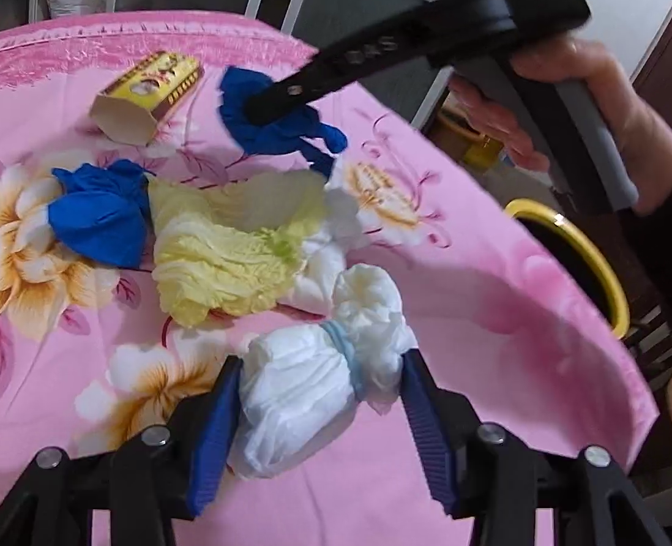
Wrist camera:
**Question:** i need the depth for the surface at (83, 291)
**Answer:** Its depth is about 15.2 cm.

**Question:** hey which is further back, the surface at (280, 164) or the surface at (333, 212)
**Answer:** I think the surface at (280, 164).

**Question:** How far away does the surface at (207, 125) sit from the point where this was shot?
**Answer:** I'd estimate 27.6 cm.

